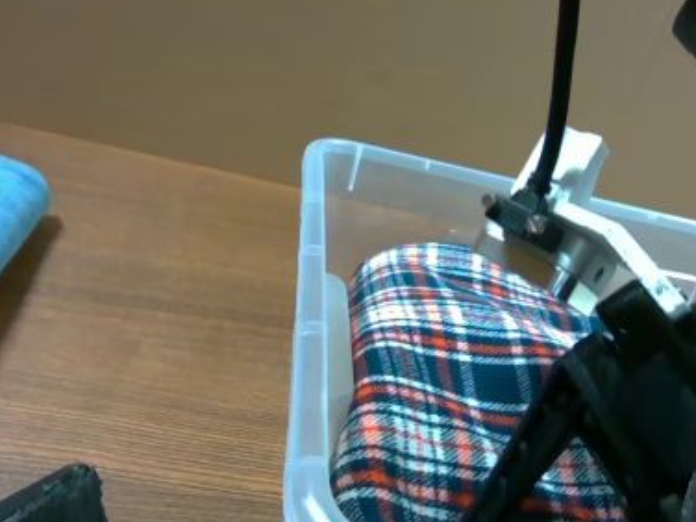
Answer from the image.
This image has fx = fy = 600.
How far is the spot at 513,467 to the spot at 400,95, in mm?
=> 445
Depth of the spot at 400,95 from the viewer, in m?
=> 0.569
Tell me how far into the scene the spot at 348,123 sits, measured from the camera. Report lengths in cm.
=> 58.4
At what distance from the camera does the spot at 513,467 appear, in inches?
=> 7.2
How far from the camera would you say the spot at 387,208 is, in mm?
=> 379
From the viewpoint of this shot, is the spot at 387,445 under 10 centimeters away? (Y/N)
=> N.
